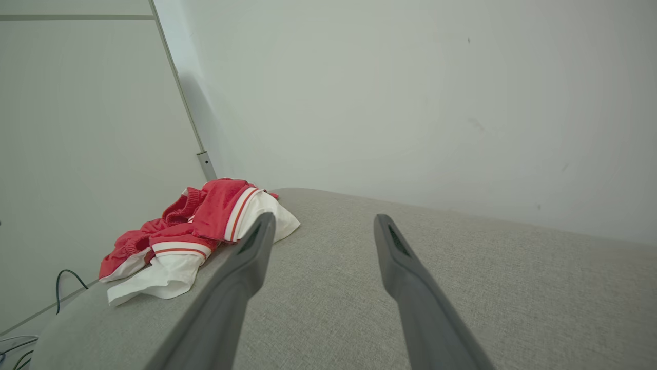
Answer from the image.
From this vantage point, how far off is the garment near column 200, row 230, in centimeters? 33.9
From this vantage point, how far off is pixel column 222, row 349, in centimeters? 6.4
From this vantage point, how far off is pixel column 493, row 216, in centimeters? 56.9
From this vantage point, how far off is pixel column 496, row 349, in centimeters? 17.5
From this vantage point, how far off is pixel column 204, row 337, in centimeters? 6.1
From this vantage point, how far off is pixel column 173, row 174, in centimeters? 97.4
